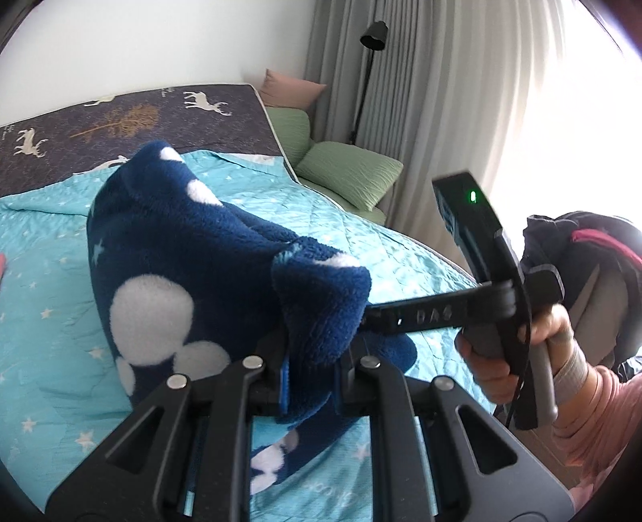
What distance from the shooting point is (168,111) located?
2.818 feet

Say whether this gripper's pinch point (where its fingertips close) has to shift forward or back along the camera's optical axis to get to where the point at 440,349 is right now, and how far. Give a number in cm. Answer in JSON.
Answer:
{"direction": "forward", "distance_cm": 17.3}

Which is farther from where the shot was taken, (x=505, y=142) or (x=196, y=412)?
(x=505, y=142)

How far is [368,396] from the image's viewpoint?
0.220 ft

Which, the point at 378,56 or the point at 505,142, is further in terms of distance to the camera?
the point at 378,56

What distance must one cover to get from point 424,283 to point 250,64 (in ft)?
4.97

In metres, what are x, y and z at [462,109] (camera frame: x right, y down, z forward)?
(0.704, -0.677, 0.837)

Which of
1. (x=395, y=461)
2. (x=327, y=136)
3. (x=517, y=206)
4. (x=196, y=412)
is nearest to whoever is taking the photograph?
(x=395, y=461)

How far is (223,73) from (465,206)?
1513 mm

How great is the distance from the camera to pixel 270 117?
3.877 feet

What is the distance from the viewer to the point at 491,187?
89.8cm

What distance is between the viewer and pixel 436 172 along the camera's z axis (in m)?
1.06

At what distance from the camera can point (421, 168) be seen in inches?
43.54

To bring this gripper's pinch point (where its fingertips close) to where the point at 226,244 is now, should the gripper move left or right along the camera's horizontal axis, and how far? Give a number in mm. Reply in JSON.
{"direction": "left", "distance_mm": 38}

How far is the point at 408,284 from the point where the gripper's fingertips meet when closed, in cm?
37.9

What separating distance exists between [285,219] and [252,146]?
2.078 ft

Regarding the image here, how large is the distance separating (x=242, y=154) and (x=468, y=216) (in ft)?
3.33

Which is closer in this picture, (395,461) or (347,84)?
(395,461)

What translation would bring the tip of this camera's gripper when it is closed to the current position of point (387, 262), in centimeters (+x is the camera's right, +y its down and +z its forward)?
(16.6, -2.0, 39.1)

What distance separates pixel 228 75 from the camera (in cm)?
110.4

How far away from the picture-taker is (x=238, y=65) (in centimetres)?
110.0

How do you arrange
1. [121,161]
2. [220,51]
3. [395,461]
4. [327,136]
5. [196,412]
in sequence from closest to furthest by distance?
[395,461]
[196,412]
[121,161]
[220,51]
[327,136]

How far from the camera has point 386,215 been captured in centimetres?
127.4

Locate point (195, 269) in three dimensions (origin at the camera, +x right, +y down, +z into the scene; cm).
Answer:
(-5.6, 0.7, 11.1)

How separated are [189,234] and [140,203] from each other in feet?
0.14

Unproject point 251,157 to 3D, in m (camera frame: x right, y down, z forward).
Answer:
(-0.257, -0.423, 0.993)

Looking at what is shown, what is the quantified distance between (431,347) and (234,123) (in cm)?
117.8
